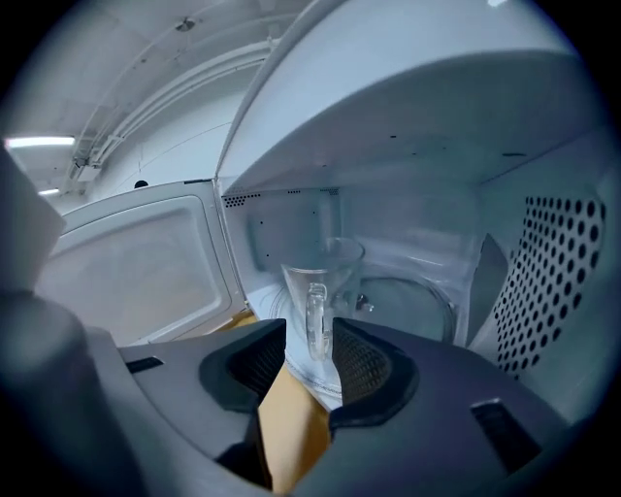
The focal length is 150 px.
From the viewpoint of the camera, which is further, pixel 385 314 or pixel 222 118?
pixel 222 118

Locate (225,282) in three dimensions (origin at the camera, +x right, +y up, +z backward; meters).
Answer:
(-0.140, -0.067, -0.227)

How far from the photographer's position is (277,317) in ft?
0.640

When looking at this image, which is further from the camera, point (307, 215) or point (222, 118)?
point (222, 118)

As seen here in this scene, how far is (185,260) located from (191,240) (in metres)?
0.031

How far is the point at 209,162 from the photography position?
160.9 centimetres

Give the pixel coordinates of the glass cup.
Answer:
(318, 277)

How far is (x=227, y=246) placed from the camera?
0.223 meters

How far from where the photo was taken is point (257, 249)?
0.856ft

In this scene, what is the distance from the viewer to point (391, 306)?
190 mm

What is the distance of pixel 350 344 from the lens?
7.8 centimetres

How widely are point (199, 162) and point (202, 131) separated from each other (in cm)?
46.1

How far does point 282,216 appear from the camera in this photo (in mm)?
282

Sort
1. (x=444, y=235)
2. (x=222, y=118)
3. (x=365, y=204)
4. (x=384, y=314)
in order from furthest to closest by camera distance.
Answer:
1. (x=222, y=118)
2. (x=365, y=204)
3. (x=444, y=235)
4. (x=384, y=314)

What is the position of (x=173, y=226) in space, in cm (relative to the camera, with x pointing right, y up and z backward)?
(-18.1, 2.3, -15.7)

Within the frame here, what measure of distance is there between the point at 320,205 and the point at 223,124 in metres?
2.192

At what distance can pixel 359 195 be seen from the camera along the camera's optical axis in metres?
0.307

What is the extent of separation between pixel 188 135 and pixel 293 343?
2.757 m
